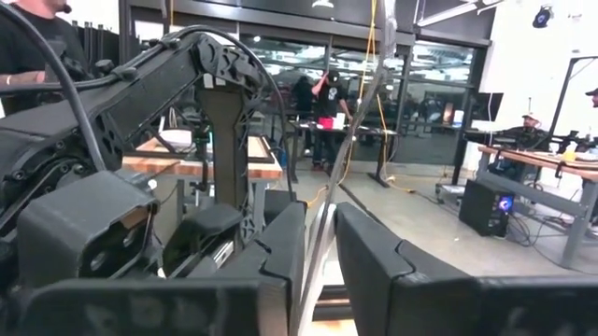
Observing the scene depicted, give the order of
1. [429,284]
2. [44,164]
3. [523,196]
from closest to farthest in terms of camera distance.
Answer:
[429,284]
[44,164]
[523,196]

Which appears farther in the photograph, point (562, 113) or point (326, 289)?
point (562, 113)

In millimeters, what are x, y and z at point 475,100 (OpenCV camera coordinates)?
(2277, -856, 3869)

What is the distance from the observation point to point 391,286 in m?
0.063

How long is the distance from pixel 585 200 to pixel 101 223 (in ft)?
11.440

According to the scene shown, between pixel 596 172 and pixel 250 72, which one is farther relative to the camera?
pixel 596 172

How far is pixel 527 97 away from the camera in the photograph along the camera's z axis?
161.00 inches

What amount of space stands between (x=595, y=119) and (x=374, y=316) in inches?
173.63

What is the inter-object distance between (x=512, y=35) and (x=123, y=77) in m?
5.897

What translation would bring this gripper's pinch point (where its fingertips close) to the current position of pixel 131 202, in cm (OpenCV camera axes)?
(-9.2, -0.1, 4.0)

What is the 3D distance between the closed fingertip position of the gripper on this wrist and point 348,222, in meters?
0.021

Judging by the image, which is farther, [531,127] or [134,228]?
[531,127]

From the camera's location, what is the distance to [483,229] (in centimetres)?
306.6

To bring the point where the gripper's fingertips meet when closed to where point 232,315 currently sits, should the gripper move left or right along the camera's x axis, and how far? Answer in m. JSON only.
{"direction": "left", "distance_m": 0.018}

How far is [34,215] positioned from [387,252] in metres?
0.150

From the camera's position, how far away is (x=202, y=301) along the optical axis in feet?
0.110

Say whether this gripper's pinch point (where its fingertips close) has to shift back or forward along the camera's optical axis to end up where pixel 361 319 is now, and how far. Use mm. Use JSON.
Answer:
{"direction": "back", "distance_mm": 28}

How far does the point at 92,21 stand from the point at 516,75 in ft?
17.947

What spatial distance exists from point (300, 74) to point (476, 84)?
291.7 cm

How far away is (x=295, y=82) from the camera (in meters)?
4.778

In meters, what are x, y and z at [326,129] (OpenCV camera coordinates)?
(0.416, -0.540, 4.347)

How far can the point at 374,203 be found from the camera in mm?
3754

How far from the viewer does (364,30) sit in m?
4.636

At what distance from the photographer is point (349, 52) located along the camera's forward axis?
4.728 m

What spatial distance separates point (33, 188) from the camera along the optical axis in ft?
0.538

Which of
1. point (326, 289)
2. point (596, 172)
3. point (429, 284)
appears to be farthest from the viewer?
point (596, 172)

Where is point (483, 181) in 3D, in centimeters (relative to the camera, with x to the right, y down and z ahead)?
(200.8, 15.6, 325.9)
